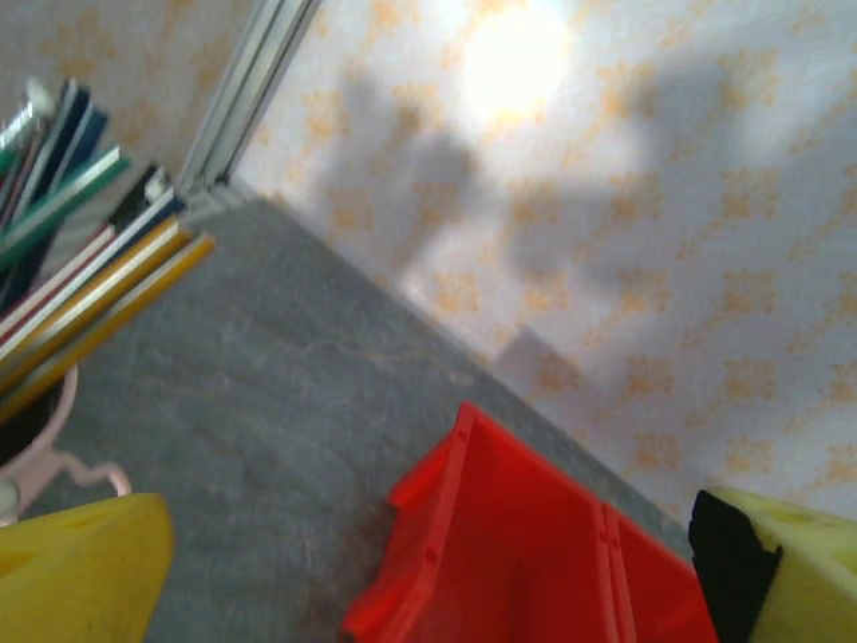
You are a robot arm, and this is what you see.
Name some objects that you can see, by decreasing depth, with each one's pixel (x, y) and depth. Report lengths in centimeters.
red plastic bin: [489, 541], 37.6 cm
green pencil: [47, 213], 15.1 cm
yellow pencil: [52, 370], 14.9 cm
yellow pencil: [168, 237], 14.7 cm
pink cup: [31, 470], 14.0 cm

